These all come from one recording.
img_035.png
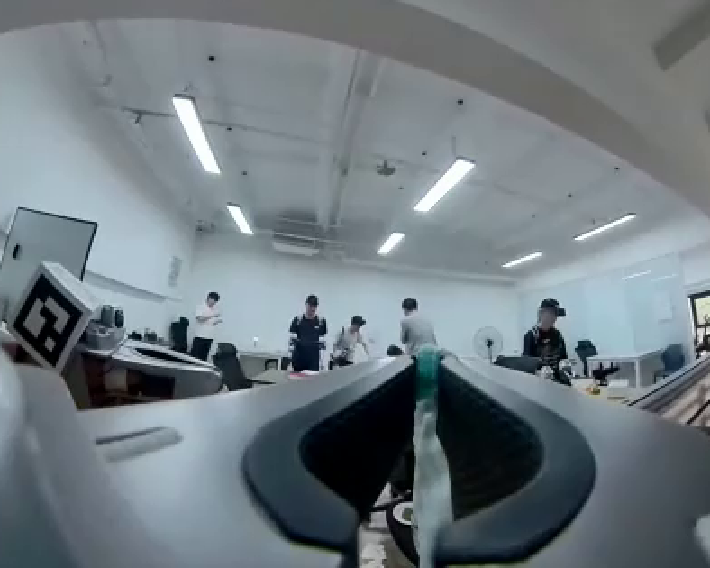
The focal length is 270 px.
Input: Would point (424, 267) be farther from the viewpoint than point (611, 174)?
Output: yes
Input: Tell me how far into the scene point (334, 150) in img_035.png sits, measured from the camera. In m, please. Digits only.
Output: 3.39
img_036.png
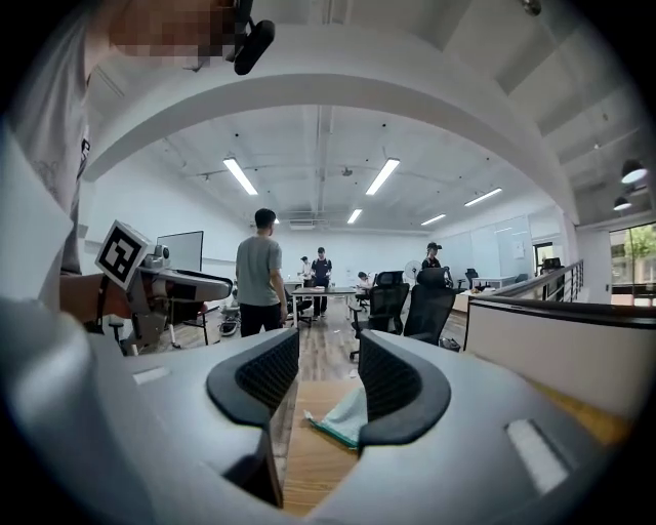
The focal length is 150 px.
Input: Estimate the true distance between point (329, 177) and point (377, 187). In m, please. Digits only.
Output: 1.49
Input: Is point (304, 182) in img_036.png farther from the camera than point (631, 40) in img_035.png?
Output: yes
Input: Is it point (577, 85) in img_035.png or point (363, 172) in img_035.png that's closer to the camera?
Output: point (577, 85) in img_035.png
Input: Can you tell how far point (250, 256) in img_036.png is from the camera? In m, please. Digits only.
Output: 1.27
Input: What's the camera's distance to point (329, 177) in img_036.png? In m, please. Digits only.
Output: 3.88
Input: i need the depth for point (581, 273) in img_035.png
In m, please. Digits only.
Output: 4.45
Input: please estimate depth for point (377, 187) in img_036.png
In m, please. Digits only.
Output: 2.99
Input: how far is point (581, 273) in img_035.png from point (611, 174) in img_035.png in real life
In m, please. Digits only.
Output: 2.34
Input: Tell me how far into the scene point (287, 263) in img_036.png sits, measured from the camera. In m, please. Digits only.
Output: 6.02
